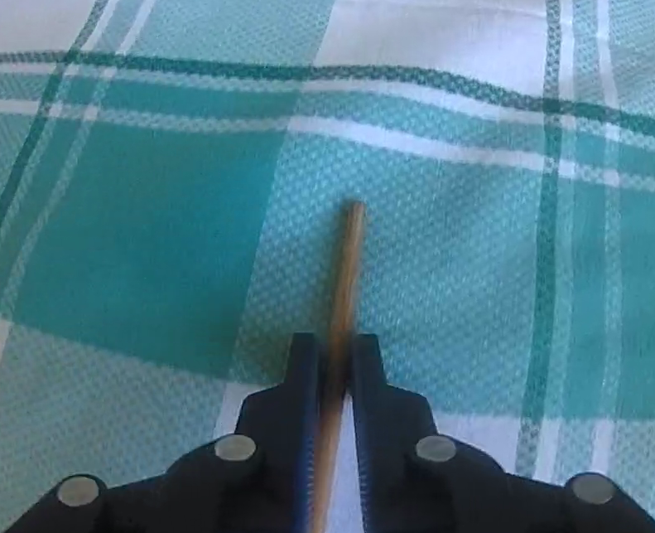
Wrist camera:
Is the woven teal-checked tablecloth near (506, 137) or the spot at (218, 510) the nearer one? spot at (218, 510)
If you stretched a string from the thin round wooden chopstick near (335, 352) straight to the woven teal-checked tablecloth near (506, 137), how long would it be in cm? 8.1
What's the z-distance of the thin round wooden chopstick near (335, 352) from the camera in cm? 12.6
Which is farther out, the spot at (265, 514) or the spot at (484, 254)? spot at (484, 254)
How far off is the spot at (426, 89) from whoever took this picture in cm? 14.6
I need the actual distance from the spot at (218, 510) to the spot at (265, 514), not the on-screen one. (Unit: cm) 0.9
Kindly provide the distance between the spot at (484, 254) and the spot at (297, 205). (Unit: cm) 5.3
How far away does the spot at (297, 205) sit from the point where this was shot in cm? 13.8
